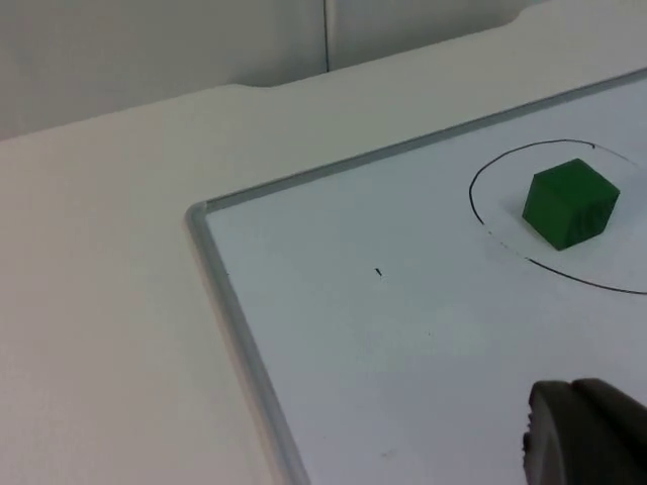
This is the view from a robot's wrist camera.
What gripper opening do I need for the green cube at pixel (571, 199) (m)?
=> 0.078 metres
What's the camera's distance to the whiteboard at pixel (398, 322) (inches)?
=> 19.2 inches
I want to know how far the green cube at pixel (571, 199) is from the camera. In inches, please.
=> 19.8 inches
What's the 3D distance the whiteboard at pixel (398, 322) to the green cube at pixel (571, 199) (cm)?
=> 17.2 centimetres
